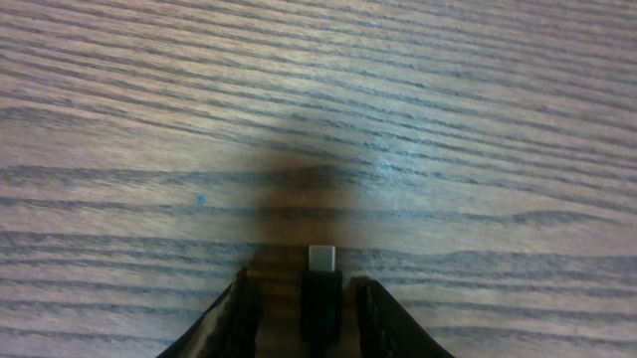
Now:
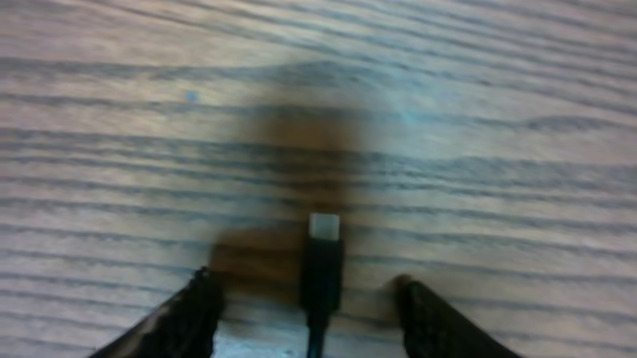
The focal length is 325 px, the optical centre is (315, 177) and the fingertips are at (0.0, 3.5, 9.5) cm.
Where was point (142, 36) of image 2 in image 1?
[156, 144]
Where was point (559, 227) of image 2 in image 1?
[555, 317]
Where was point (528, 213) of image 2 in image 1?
[523, 304]
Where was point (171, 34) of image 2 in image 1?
[182, 142]
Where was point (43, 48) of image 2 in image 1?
[63, 157]
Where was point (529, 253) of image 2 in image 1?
[527, 343]
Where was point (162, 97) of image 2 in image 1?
[172, 200]
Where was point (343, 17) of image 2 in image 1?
[341, 125]
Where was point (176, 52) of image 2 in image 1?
[186, 158]
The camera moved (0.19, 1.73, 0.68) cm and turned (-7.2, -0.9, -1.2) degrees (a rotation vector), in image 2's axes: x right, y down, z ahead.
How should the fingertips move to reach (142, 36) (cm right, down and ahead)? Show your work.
Match in image 1: (156, 144)
Lens distortion: small
Corrected for the turn = (156, 144) rotated by (7.2, 0.9, 1.2) degrees = (160, 99)
Parallax in y = 99 − 36 = 63 px
Pixels from centre = 99 − 177 = -78 px
Depth = (focal length × move down − pixels from centre × move ahead) / parallax = (325 × 1.73 − (-78) × 0.68) / 63 = (562.25 − (-53.04)) / 63 = 615.29 / 63 = 9.8 cm
Right of the camera = (x − centre x) × depth / focal length = (142 − 315) × 9.8 / 325 = -5.2 cm
Down from the camera = (y − centre y) × depth / focal length = (36 − 177) × 9.8 / 325 = -4.3 cm
From the fingertips = (right, down, depth) − fingertips = (-5.2, -4.3, 9.8) − (0.0, 3.5, 9.5) = (-5.2, -7.8, 0.3) cm
Between the fingers? no
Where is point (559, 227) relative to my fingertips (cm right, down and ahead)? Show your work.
Match in image 1: (555, 317)
Lens distortion: small
Corrected for the turn = (555, 317) rotated by (7.2, 0.9, 1.2) degrees = (549, 277)
Parallax in y = 277 − 227 = 50 px
Pixels from centre = 277 − 177 = 100 px
Depth = (focal length × move down − pixels from centre × move ahead) / parallax = (325 × 1.73 − 100 × 0.68) / 50 = (562.25 − 68) / 50 = 494.25 / 50 = 9.9 cm
Right of the camera = (x − centre x) × depth / focal length = (559 − 315) × 9.9 / 325 = 7.4 cm
Down from the camera = (y − centre y) × depth / focal length = (227 − 177) × 9.9 / 325 = 1.5 cm
From the fingertips = (right, down, depth) − fingertips = (7.4, 1.5, 9.9) − (0.0, 3.5, 9.5) = (7.4, -2.0, 0.4) cm
Between the fingers? no
